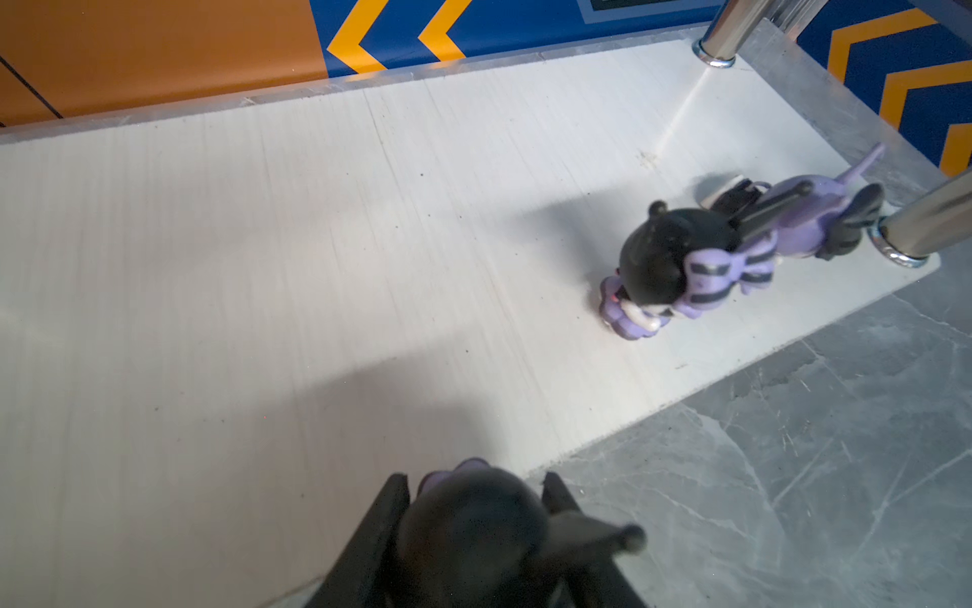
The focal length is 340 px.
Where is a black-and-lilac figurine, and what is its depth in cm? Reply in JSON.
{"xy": [693, 252], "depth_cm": 9.5}
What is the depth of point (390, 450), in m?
0.12
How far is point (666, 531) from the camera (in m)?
0.18
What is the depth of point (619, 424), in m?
0.13
